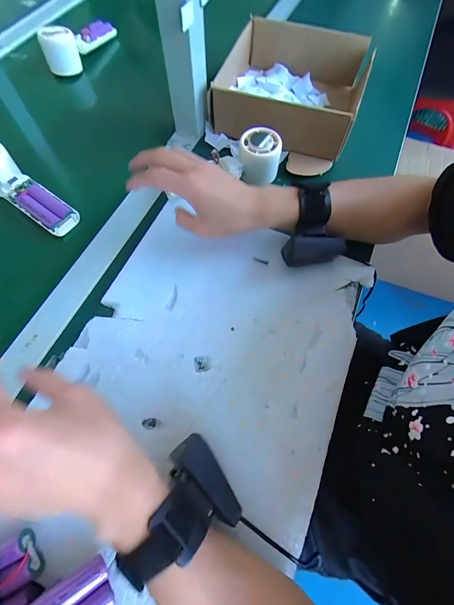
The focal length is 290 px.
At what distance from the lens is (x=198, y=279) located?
35.4 centimetres

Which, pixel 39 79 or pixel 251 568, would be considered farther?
pixel 39 79

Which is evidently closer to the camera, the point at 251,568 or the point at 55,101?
the point at 251,568

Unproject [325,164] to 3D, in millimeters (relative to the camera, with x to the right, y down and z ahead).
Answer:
(150, -210, 442)

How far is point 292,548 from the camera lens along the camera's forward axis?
256mm

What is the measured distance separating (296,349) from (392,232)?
19.4cm

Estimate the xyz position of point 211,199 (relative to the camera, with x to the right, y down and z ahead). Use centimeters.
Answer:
(-1.5, -10.5, 29.9)

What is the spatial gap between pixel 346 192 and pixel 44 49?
0.573 metres

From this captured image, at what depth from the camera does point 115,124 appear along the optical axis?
63.5cm

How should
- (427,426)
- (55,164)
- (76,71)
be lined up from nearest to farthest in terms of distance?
(427,426) → (76,71) → (55,164)

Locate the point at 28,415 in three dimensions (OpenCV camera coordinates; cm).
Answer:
(-12.5, 7.1, 18.9)

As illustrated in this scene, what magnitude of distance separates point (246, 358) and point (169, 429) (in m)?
0.103

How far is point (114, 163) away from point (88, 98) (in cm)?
13.2

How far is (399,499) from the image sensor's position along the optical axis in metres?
0.245

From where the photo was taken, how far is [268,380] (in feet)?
1.006

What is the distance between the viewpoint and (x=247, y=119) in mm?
423

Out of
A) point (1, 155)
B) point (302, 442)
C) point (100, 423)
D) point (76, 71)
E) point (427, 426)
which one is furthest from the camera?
point (76, 71)

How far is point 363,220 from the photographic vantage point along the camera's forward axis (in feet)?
1.167

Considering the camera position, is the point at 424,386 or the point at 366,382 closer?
the point at 424,386

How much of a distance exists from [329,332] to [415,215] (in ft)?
0.582

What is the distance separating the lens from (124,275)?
0.349 meters

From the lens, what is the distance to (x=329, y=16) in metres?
0.474

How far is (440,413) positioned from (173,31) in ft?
1.572
